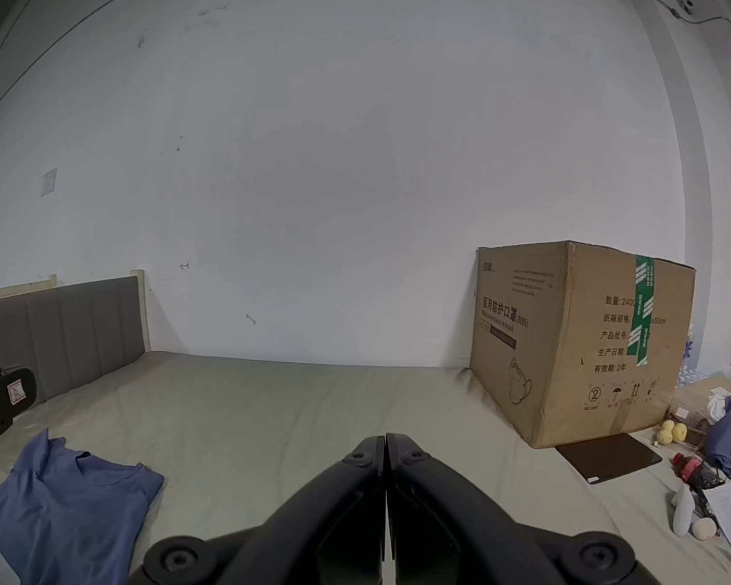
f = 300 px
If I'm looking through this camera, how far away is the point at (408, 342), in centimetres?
117.2 centimetres.
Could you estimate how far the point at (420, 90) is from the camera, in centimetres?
105.4 centimetres.
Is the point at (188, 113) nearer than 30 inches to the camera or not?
No.
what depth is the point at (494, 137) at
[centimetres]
106.3 centimetres.
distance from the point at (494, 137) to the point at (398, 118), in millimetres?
406 millimetres.
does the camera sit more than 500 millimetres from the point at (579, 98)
Yes.
